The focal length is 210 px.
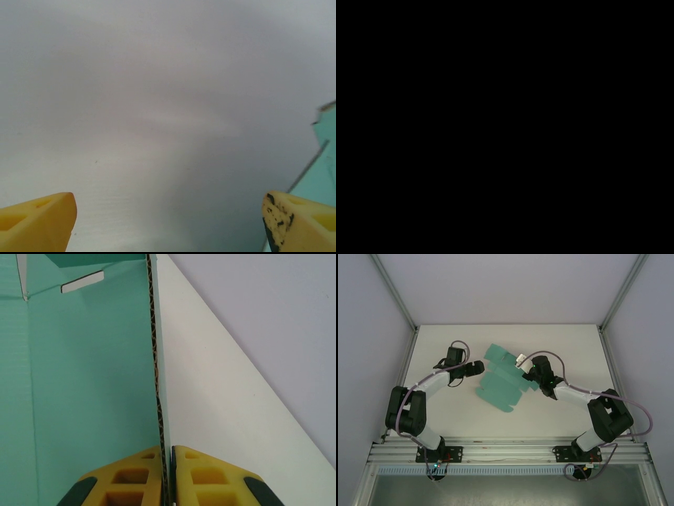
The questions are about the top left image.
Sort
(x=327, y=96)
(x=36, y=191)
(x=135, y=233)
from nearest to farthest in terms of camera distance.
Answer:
1. (x=36, y=191)
2. (x=135, y=233)
3. (x=327, y=96)

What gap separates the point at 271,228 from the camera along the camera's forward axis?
88 mm

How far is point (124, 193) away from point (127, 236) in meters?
0.033

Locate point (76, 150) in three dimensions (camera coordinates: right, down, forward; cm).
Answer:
(-6.6, 1.8, 15.2)

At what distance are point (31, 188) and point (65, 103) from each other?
6.3 cm

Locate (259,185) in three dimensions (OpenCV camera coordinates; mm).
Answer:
(101, 65, 222)

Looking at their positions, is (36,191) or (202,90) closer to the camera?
(36,191)

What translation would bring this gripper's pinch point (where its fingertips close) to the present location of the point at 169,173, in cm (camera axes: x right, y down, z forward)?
(0.1, 0.7, 8.8)

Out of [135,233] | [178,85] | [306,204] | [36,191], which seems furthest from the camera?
[178,85]

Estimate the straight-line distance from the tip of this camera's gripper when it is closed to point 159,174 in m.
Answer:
0.084

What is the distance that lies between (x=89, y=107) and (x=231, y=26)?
7.00 inches

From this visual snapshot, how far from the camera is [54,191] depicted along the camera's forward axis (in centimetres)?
14.4

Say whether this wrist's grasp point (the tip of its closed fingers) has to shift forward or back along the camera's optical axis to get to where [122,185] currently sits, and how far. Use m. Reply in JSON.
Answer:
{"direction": "forward", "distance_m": 0.070}

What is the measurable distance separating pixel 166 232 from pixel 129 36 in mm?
171

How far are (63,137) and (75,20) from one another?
9.2 cm

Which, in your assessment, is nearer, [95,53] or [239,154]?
[95,53]

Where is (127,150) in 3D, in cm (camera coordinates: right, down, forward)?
(-3.1, 2.0, 16.8)

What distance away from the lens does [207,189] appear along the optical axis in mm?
195

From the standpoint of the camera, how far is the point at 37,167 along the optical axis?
0.141m

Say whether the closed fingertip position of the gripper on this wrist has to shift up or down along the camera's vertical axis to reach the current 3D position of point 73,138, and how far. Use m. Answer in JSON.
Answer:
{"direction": "up", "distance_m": 0.026}

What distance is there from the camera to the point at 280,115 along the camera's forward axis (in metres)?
0.248

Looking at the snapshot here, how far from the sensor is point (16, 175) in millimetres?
136

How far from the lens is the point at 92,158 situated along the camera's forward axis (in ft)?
0.512

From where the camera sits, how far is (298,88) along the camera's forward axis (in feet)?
0.879

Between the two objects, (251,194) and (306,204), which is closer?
(306,204)

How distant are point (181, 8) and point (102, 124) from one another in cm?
13.9

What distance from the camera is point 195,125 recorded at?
0.196m
